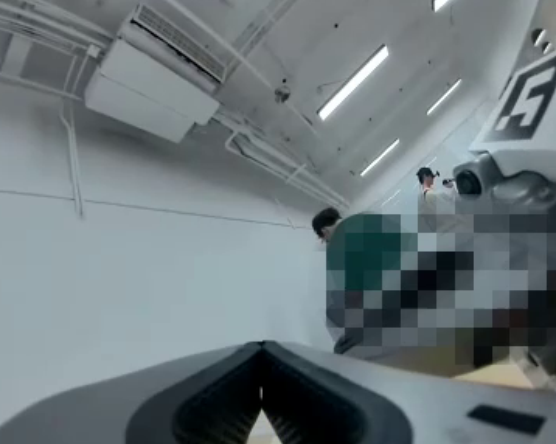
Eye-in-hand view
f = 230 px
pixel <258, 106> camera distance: 300 centimeters
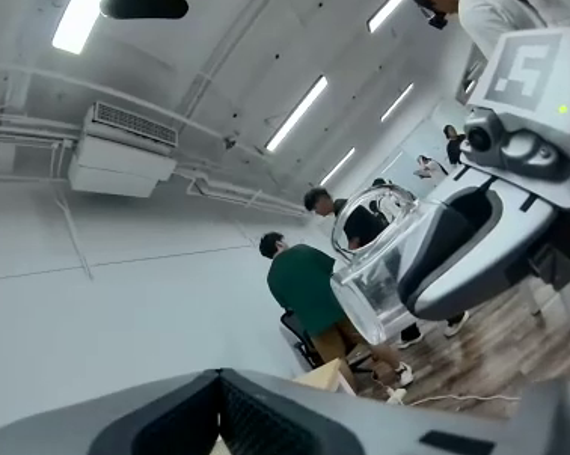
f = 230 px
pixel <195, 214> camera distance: 290 centimeters
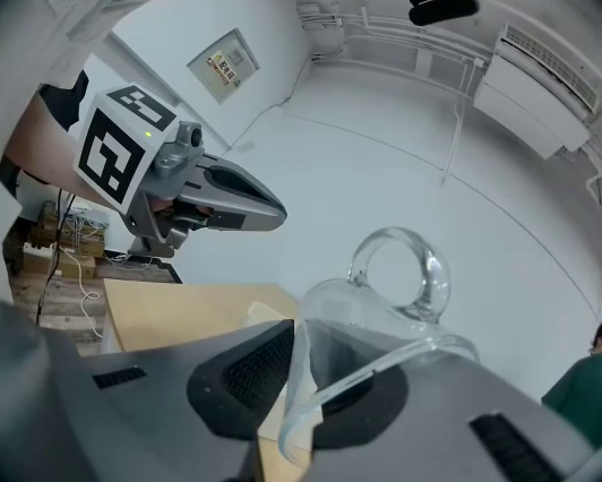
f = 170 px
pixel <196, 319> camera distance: 39 centimeters
